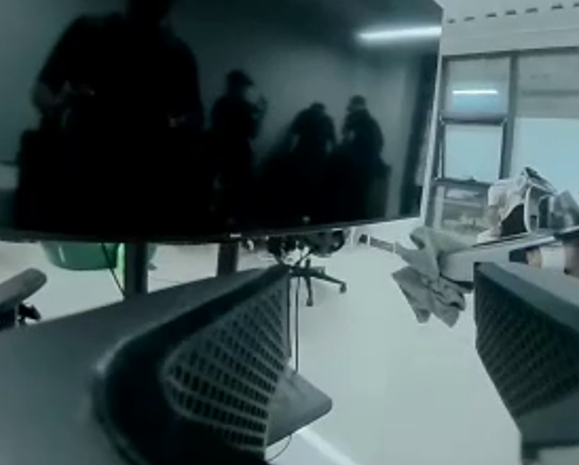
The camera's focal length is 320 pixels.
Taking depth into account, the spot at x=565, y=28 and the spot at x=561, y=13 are 0.18 meters apart.
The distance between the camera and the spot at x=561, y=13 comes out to 1.97 meters.
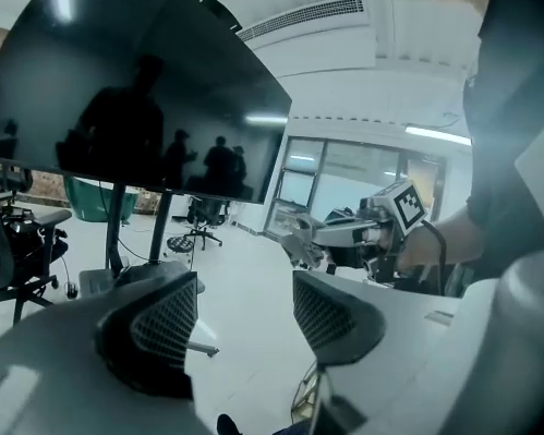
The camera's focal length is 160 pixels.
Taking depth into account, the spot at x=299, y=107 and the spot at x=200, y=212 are 2.90 meters apart.
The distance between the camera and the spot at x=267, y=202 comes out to 4.25 meters.
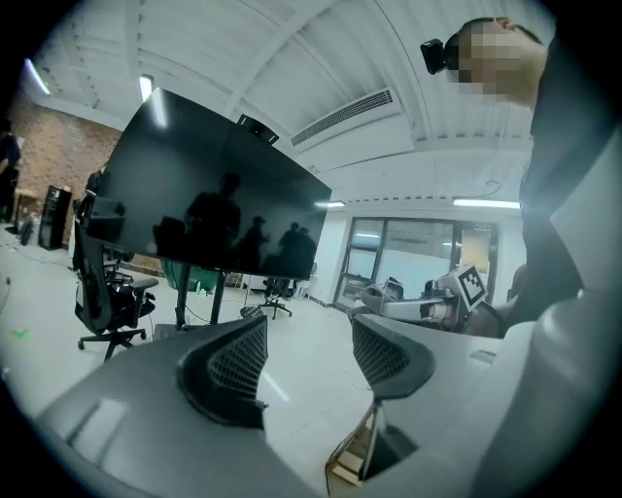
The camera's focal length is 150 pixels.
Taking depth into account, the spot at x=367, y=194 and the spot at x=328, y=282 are 2.61 meters apart.
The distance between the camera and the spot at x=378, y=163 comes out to 2.18 meters.
